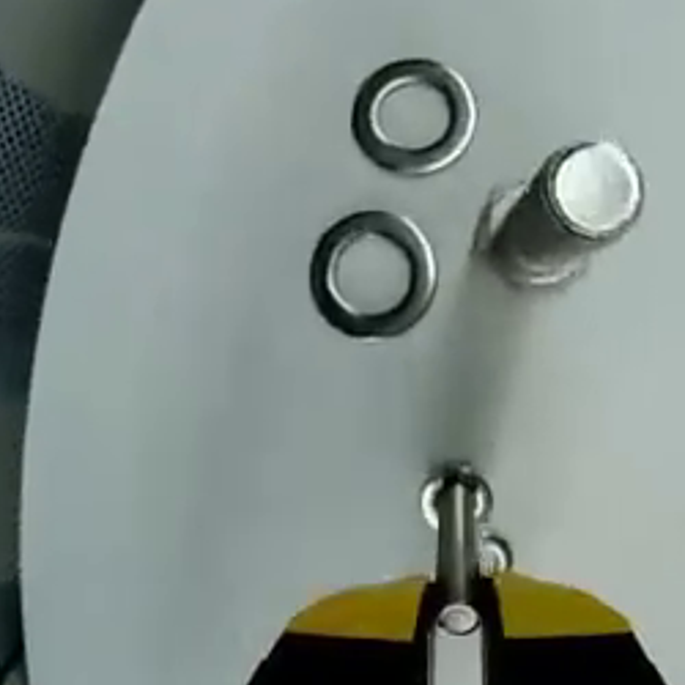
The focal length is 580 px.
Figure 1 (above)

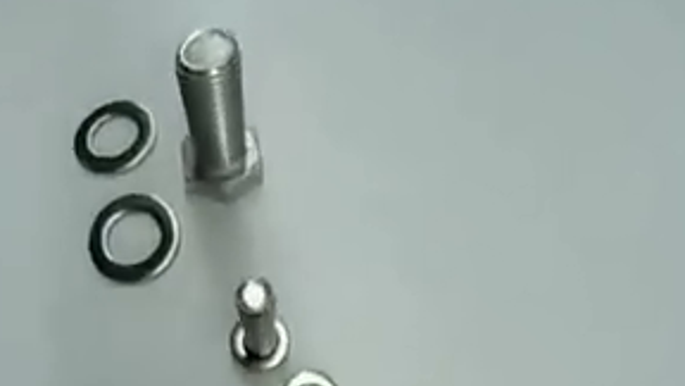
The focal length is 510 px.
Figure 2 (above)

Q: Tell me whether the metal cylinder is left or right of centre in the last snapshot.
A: left
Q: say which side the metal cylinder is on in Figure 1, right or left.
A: right
